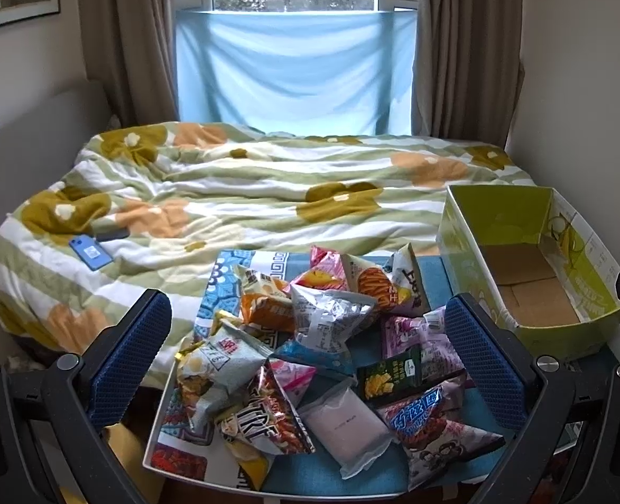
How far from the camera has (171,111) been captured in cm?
134.3

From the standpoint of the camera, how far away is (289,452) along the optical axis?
0.885 ft

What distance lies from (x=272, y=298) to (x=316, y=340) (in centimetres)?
8.5

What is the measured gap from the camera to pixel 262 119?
60.11 inches

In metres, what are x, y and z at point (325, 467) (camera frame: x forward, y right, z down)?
(0.306, 0.017, 0.243)

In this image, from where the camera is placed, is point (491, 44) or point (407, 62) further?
point (407, 62)

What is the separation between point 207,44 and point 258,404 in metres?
1.575

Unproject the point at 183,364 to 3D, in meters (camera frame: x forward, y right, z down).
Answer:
(0.313, -0.132, 0.122)

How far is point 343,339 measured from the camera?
386mm

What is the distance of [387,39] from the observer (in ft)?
4.204

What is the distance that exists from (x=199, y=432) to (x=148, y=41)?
1.477m

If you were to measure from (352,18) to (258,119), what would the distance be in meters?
0.694

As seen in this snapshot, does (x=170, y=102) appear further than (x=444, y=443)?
Yes

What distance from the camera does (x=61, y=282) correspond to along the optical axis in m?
0.683

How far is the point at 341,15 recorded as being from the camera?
122.2cm

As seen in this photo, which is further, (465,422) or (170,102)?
(170,102)

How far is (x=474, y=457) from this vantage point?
25.4cm

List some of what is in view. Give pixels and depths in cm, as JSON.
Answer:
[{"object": "white packet", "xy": [347, 428], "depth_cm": 31.6}, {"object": "small dark green packet", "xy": [392, 377], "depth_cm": 35.2}, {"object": "blue phone", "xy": [91, 252], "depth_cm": 77.8}, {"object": "blue-clothed table", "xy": [326, 475], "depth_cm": 29.8}, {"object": "flowered quilt", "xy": [257, 195], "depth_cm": 103.0}]
